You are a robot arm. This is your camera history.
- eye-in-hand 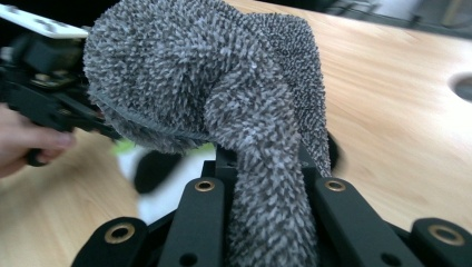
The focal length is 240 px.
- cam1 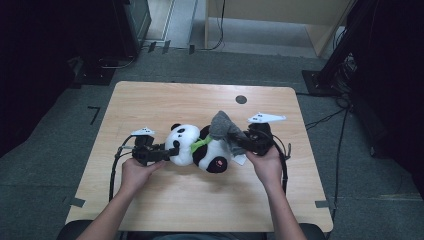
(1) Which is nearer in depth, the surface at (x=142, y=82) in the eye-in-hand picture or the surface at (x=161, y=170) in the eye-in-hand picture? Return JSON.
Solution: {"value": "surface at (x=142, y=82) in the eye-in-hand picture"}
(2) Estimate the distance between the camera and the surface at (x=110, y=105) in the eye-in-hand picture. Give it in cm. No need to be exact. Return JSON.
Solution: {"value_cm": 10}
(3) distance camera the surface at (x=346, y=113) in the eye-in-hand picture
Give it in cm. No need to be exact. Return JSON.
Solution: {"value_cm": 29}
